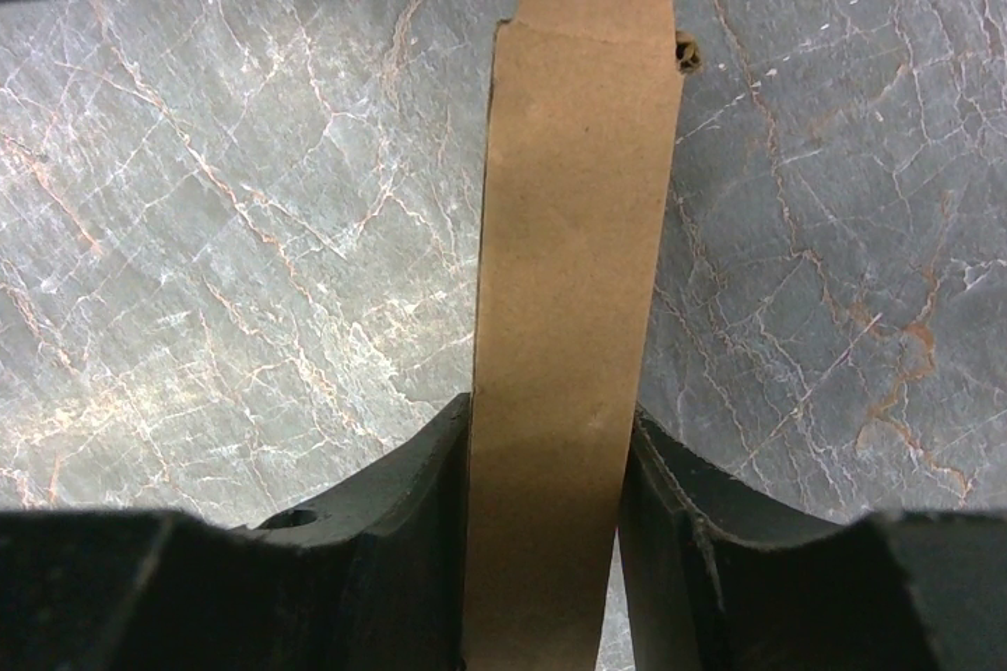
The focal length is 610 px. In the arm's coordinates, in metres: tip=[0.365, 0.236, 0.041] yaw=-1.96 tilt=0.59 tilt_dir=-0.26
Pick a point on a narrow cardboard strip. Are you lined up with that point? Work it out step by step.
Narrow cardboard strip: pixel (588, 77)
Going straight down, the gripper lands at: (543, 405)
Offset right in the picture ~ 0.011 m
Offset up in the picture ~ 0.070 m
Picture right, in the arm's axes = (cos(yaw), sin(yaw)) = (cos(-1.96), sin(-1.96)) = (-0.379, -0.925)
Picture up, in the arm's axes = (-sin(yaw), cos(yaw)) = (0.925, -0.379)
Move = offset right * picture right + offset up * picture up = 0.011 * (-0.379, -0.925) + 0.070 * (0.925, -0.379) = (0.061, -0.037) m
New position = tip + move = (0.365, 0.236) + (0.061, -0.037) = (0.426, 0.199) m
Distance to move = sqrt(0.061**2 + (-0.037)**2) = 0.071 m
Lined up (within 0.02 m)? 0.071 >= 0.02, so no
